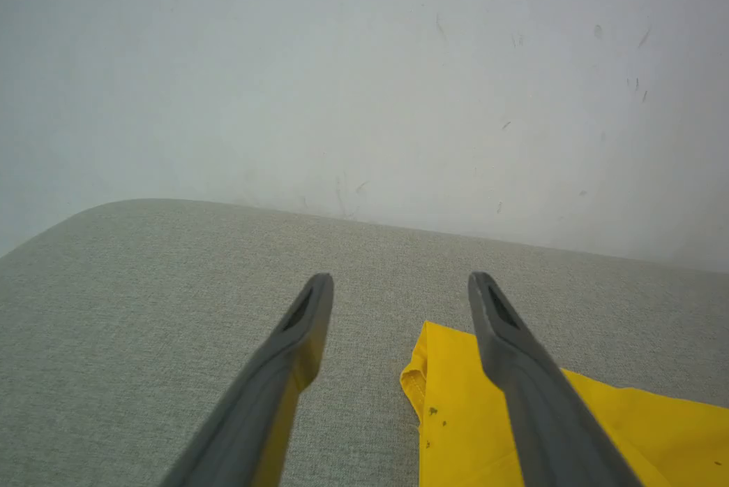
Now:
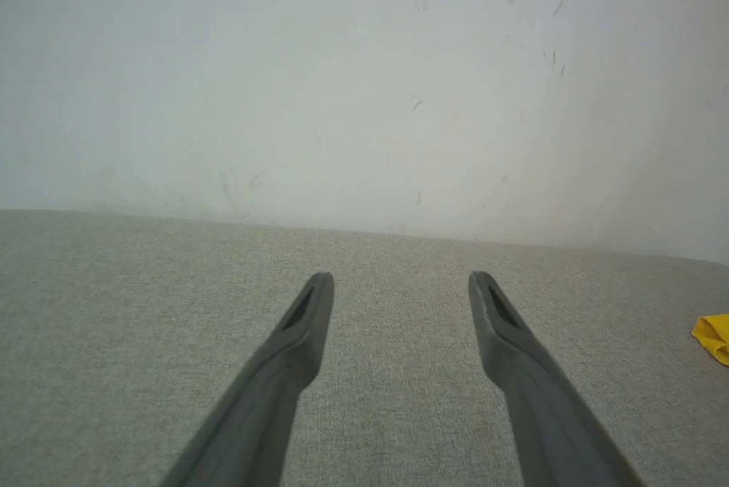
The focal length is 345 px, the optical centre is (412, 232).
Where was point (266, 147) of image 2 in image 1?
[374, 158]
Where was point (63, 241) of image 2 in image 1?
[235, 224]
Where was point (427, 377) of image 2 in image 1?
hidden
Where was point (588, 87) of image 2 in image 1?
[670, 111]
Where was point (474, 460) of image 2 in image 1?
hidden
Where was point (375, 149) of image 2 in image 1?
[465, 163]
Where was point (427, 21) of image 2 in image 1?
[521, 54]
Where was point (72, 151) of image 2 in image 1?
[225, 156]
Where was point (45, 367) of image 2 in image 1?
[250, 308]
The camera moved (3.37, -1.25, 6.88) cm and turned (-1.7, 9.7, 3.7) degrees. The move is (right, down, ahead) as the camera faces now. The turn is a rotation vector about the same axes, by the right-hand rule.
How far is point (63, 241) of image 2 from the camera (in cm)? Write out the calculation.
Same point in image 1: (235, 224)
Lens distortion: too large to triangulate
Depth ≈ 28.2 cm
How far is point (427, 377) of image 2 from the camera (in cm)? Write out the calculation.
Same point in image 1: hidden, so can't triangulate
Depth ≈ 21.3 cm
